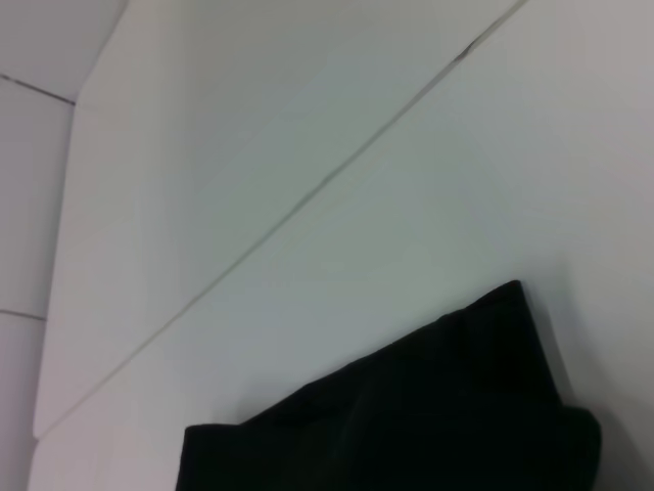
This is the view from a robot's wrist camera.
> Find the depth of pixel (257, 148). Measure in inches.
18.7
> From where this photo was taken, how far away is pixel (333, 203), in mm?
372
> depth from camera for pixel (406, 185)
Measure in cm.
32.1
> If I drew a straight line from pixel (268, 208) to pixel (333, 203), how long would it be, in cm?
7.9
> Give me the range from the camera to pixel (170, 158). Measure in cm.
62.9
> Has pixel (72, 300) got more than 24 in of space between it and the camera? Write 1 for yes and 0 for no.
1
